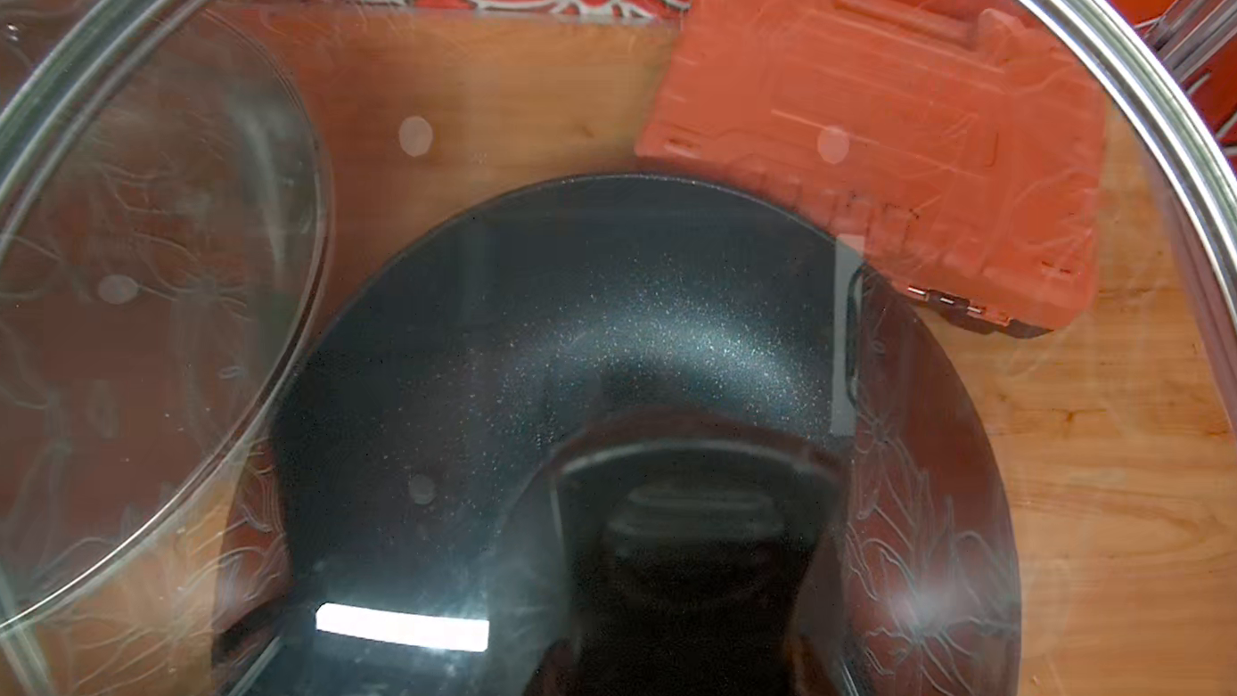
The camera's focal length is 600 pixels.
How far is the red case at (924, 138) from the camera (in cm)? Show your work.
Physical size: about 26.4 cm
Opposite edges: (676, 42), (1098, 206)
Apparent size = sqrt((1098 - 676)^2 + (206 - 42)^2) = 453 px
Depth = focal length * physical size / apparent size = 600 * 26.4 / 453 = 35.0 cm
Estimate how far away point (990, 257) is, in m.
0.327
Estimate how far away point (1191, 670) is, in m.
0.315
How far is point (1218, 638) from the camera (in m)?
0.322
